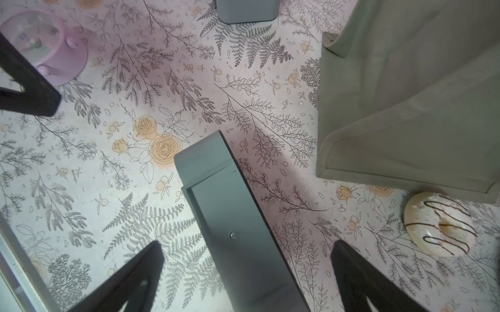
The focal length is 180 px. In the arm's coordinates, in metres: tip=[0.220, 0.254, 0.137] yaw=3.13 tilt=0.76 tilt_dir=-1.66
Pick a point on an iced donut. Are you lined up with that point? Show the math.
Iced donut: at (440, 224)
Going straight down, the gripper lands at: (245, 244)
Error right in the picture ≈ 0.247 m
Error up in the picture ≈ 0.006 m
Picture right, in the arm's axes = (cos(yaw), sin(yaw)) = (cos(3.13), sin(3.13)) = (-1.000, 0.012)
Picture up, in the arm's axes = (-sin(yaw), cos(yaw)) = (-0.012, -1.000)
Move = error right * picture right + error up * picture up = 0.247 * (-1.000, 0.012) + 0.006 * (-0.012, -1.000) = (-0.247, -0.003) m
Target = tip + move = (0.220, 0.254) + (-0.247, -0.003) = (-0.027, 0.251) m
Distance to move = sqrt((-0.247)^2 + (-0.003)^2) = 0.247 m
Lined up (within 0.02 m)? 0.247 >= 0.02, so no
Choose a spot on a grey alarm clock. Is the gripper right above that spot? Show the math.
Grey alarm clock: at (229, 216)
Going straight down, the gripper lands at: (245, 244)
Error right in the picture ≈ -0.011 m
Error up in the picture ≈ 0.016 m
Picture right, in the arm's axes = (cos(yaw), sin(yaw)) = (cos(3.13), sin(3.13)) = (-1.000, 0.012)
Picture up, in the arm's axes = (-sin(yaw), cos(yaw)) = (-0.012, -1.000)
Move = error right * picture right + error up * picture up = -0.011 * (-1.000, 0.012) + 0.016 * (-0.012, -1.000) = (0.011, -0.016) m
Target = tip + move = (0.220, 0.254) + (0.011, -0.016) = (0.231, 0.238) m
Distance to move = sqrt(0.011^2 + (-0.016)^2) = 0.019 m
Lined up (within 0.02 m)? 0.019 < 0.02, so yes
